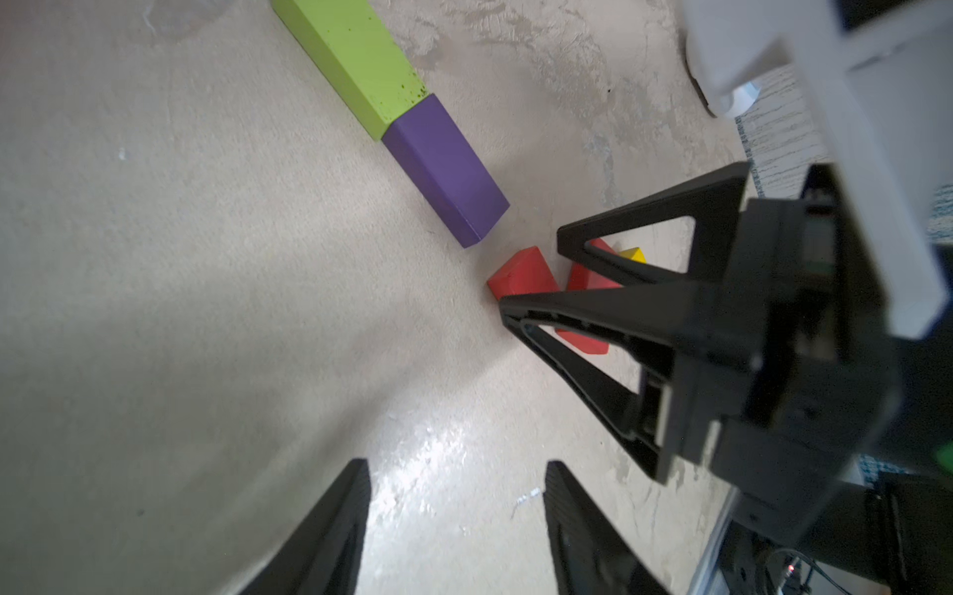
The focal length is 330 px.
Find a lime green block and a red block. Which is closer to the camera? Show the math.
Lime green block: pixel (339, 29), depth ≈ 13.1 cm
Red block: pixel (524, 275), depth ≈ 16.6 cm
Depths: 13.1 < 16.6
Closer to the camera: lime green block
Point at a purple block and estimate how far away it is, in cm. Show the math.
Pixel: (425, 141)
Edges: (421, 192), (474, 153)
Span in the image = √((474 − 421)² + (192 − 153)²) = 66 px
Actual span ≈ 3.1 cm
Depth = focal length × actual span / span in the image = 330 × 3.1 / 66 = 15.5 cm
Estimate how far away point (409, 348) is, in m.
0.143
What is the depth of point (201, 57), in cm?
11.7
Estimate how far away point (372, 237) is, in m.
0.141
